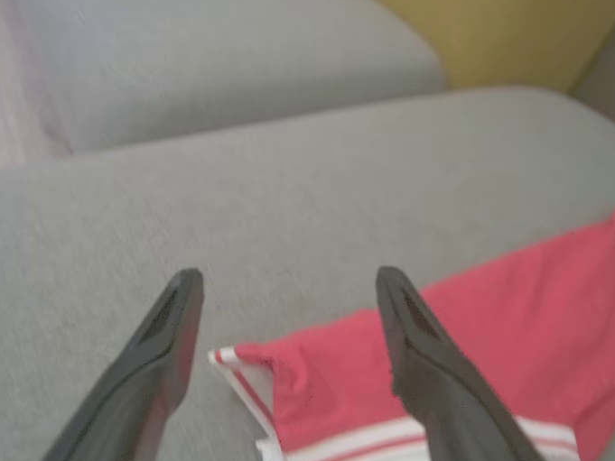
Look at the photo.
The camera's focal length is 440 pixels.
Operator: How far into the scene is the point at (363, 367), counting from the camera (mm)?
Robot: 230 mm
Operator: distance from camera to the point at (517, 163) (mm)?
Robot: 458 mm
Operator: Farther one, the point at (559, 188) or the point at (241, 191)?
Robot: The point at (559, 188)
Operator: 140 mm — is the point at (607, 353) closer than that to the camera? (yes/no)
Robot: No
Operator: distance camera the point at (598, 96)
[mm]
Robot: 891 mm
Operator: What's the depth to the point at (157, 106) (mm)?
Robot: 501 mm
